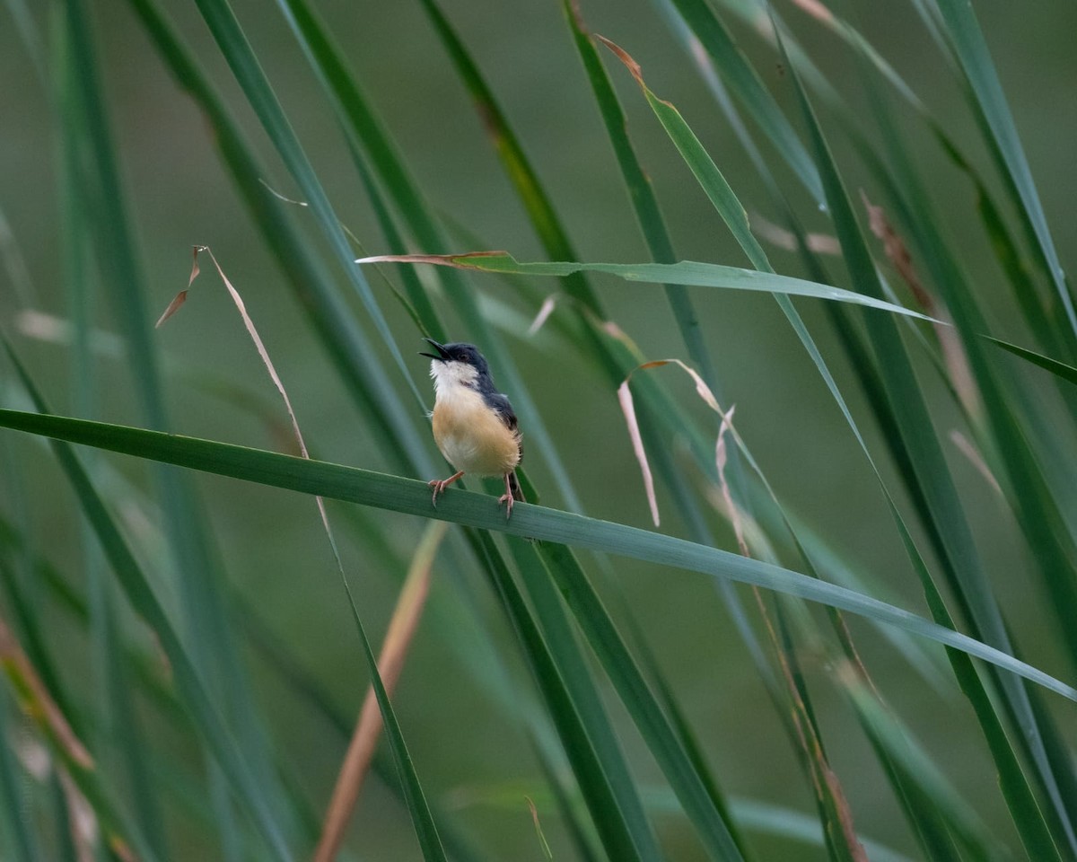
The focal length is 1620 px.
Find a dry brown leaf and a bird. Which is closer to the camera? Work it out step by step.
Dry brown leaf: at (637, 445), depth: about 83.4 cm
Bird: at (473, 420), depth: about 97.9 cm
Compare the depths: 83.4 < 97.9
Closer to the camera: dry brown leaf
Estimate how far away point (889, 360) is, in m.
0.735
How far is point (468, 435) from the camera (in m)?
0.968
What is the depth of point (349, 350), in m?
0.816
